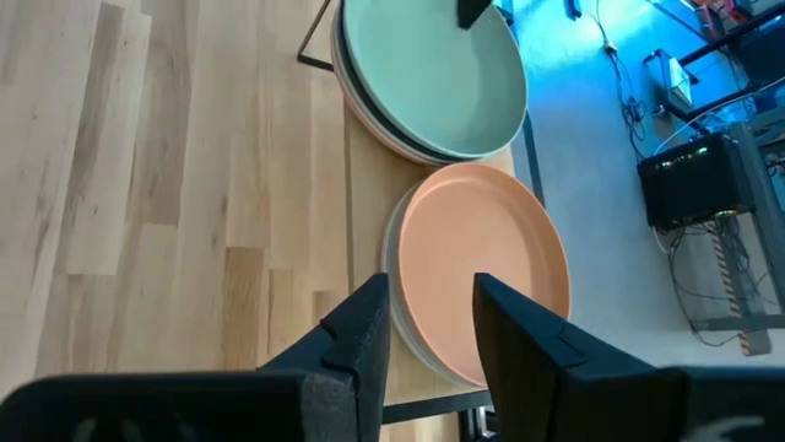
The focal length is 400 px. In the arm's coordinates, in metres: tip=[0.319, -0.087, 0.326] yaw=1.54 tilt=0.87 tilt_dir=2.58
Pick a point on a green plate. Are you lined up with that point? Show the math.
Green plate: at (439, 71)
Spot straight below the gripper: (231, 347)
Gap right in the image ~ 0.122 m
Gap up in the image ~ 0.247 m
Image right, in the arm's axes = (cos(yaw), sin(yaw)) = (cos(1.54), sin(1.54)) = (0.031, 1.000)
Image up, in the arm's axes = (-sin(yaw), cos(yaw)) = (-1.000, 0.031)
Move = gap right * image right + gap up * image up = 0.122 * (0.031, 1.000) + 0.247 * (-1.000, 0.031) = (-0.243, 0.130) m
Target = tip + move = (0.319, -0.087) + (-0.243, 0.130) = (0.076, 0.043) m
Distance to move = sqrt((-0.243)**2 + 0.130**2) = 0.276 m
Lined up (within 0.02 m)? 0.276 >= 0.02, so no
